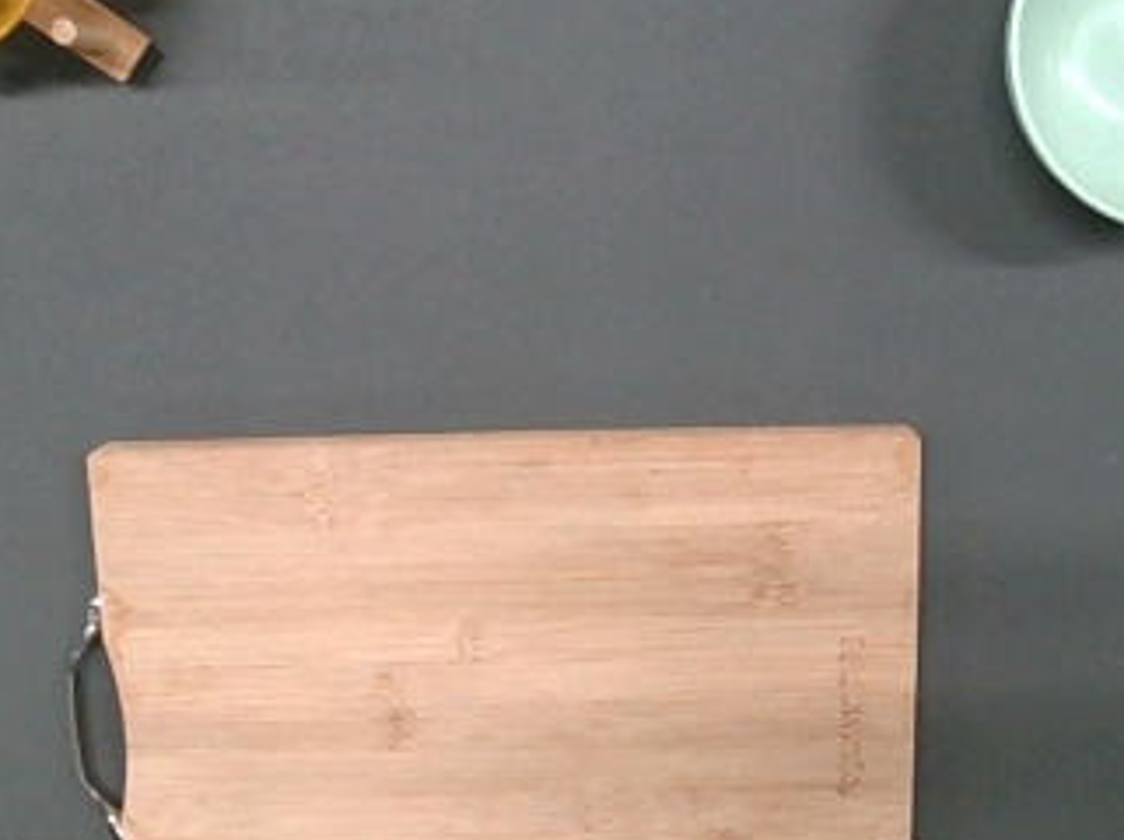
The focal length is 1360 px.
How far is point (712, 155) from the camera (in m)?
0.53
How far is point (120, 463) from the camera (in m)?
0.54
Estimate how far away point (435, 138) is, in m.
0.53
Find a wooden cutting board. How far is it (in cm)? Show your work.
Position in the image: (530, 708)
Endpoints: (125, 717), (913, 703)
Size in pixels = √((913 − 125)² + (717 − 703)²) = 788 px
Physical size ≈ 32.4 cm
Distance = focal length × physical size ÷ size in pixels = 1360 × 32.4 ÷ 788 = 55.9 cm
